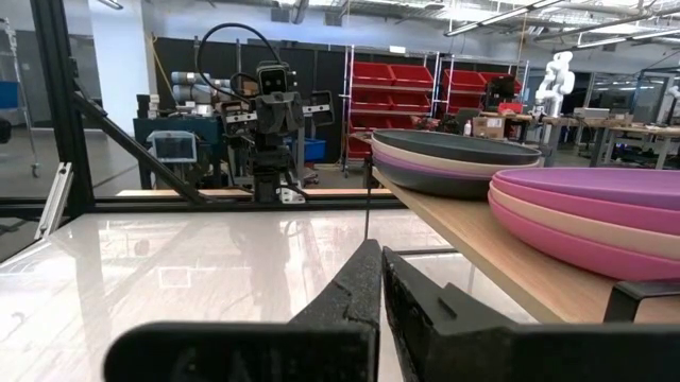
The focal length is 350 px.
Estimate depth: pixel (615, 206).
It's 18.2 centimeters away.
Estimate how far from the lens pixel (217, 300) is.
I'd estimate 41.2 centimeters.
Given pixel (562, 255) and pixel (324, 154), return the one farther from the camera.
It would be pixel (324, 154).
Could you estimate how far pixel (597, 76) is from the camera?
Roughly 507.0 centimeters.
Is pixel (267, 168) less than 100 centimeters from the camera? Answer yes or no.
yes
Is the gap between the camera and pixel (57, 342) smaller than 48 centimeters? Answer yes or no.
yes
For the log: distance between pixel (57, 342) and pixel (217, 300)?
They're about 15.2 centimeters apart.
